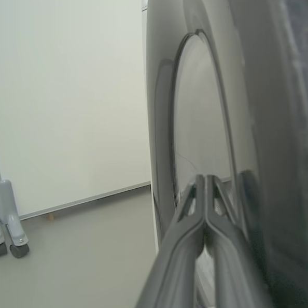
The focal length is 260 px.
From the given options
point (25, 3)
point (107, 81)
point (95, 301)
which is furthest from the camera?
point (107, 81)

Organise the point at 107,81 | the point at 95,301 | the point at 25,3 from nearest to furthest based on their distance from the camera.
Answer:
the point at 95,301
the point at 25,3
the point at 107,81

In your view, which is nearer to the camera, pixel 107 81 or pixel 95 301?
pixel 95 301

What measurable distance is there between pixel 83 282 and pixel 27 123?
601mm

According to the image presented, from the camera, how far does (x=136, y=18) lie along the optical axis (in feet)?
3.572

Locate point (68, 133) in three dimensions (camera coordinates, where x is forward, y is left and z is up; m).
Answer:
(1.094, 0.338, 0.081)

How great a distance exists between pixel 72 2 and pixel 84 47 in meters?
0.154

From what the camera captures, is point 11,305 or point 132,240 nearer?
point 11,305

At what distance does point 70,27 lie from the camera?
3.248 ft

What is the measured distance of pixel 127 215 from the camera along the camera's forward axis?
113.0cm

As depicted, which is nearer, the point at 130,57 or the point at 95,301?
the point at 95,301

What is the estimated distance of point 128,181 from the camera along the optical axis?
128.4 centimetres

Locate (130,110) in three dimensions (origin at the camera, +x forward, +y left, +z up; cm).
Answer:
(118.7, 10.3, 19.4)

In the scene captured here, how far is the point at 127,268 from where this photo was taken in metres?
0.804

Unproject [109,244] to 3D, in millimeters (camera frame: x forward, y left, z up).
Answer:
(938, 155, -324)

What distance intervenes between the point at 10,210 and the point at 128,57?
0.759 meters

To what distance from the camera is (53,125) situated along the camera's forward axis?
1.061 meters

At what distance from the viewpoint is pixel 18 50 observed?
0.944m

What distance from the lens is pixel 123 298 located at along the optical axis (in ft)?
2.270

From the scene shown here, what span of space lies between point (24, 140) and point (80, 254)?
470 millimetres

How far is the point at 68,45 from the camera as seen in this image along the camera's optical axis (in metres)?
1.003

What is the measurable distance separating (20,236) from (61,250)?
15.2cm

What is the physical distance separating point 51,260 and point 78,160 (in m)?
0.411
